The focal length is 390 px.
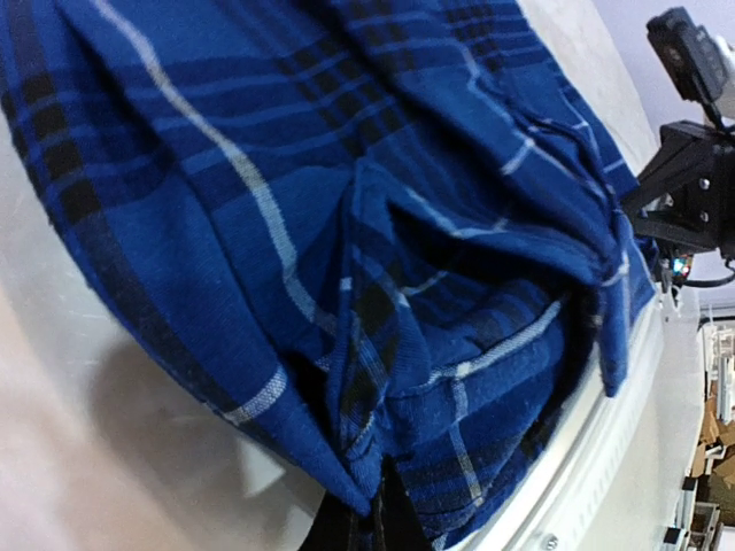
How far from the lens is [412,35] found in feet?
0.392

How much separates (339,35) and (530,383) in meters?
0.123

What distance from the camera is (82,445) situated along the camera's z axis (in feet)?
0.234

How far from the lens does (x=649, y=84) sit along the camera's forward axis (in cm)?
44.9

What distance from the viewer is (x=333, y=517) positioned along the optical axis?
0.210 ft

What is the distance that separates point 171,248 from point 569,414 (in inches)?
8.47

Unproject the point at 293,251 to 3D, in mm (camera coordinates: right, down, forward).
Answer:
(-16, -4, 84)

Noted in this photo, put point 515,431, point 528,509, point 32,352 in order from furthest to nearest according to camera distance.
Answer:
1. point 528,509
2. point 515,431
3. point 32,352

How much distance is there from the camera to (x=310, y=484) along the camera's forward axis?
0.104 m

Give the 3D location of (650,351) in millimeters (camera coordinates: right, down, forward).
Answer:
(271, 78, 297)

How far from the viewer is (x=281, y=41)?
0.102m

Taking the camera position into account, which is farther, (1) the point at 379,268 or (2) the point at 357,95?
(2) the point at 357,95

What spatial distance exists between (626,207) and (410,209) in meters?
0.156

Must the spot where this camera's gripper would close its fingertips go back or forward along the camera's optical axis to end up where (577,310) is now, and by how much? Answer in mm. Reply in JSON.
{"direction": "forward", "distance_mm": 18}

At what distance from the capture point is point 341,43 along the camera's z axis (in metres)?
0.114

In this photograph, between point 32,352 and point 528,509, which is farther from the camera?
point 528,509

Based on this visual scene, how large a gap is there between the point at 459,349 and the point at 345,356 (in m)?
0.028

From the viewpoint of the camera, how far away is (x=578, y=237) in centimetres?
10.9

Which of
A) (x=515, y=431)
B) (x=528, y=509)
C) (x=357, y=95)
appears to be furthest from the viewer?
(x=528, y=509)

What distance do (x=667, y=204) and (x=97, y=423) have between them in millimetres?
296

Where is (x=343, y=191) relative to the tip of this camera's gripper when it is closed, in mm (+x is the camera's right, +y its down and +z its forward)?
(-6, -73, 6)

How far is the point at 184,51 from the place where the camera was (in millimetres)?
77

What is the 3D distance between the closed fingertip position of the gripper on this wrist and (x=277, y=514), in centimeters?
3.2

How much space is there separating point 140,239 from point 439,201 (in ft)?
0.262

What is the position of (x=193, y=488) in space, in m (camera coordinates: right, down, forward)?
(-0.045, 0.058, 0.085)

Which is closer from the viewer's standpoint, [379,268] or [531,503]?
[379,268]

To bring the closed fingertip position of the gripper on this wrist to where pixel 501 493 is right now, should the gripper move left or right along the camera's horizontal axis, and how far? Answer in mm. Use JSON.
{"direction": "right", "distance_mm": 43}
